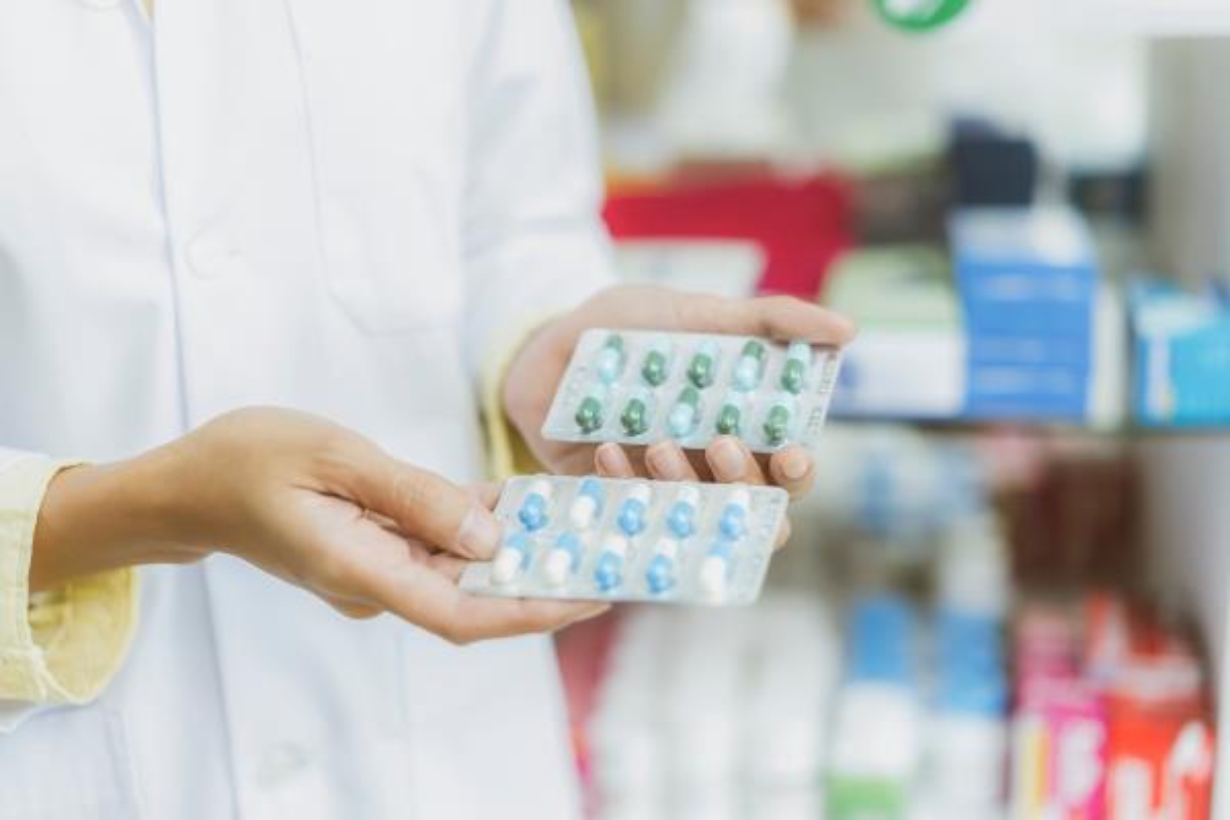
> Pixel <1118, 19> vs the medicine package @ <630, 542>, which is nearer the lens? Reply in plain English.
Looking at pixel <1118, 19> and the medicine package @ <630, 542>, what sits nearer the lens is the medicine package @ <630, 542>.
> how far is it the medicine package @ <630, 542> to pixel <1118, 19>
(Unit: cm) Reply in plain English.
The estimated distance from pixel <1118, 19> to the medicine package @ <630, 542> is 32.8 cm.
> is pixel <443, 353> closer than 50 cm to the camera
nope
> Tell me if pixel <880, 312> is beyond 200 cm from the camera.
nope
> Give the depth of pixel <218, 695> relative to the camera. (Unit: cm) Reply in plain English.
Pixel <218, 695> is at a depth of 95.1 cm.
